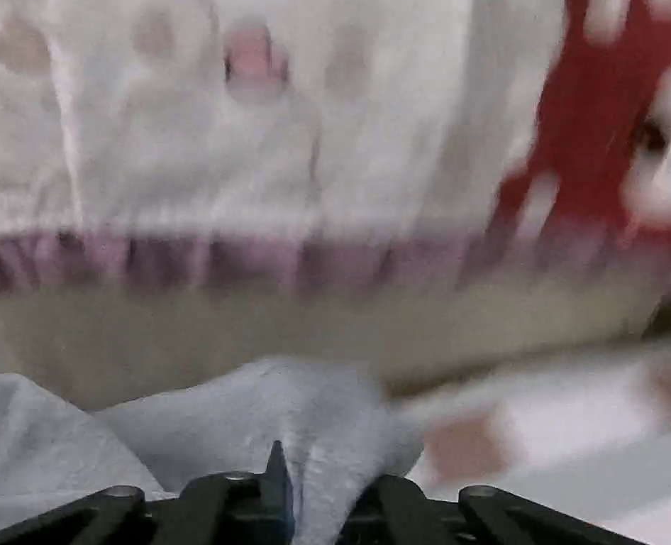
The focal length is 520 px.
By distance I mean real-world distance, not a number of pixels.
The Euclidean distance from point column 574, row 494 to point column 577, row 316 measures 16 centimetres.
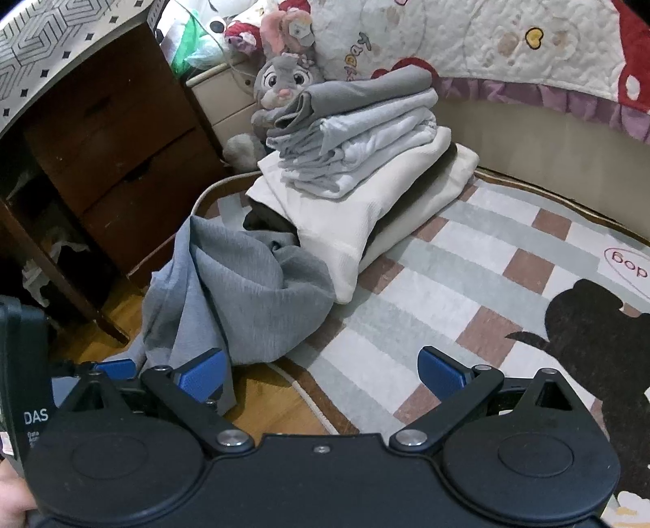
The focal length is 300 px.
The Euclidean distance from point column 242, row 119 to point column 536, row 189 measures 81 centimetres.
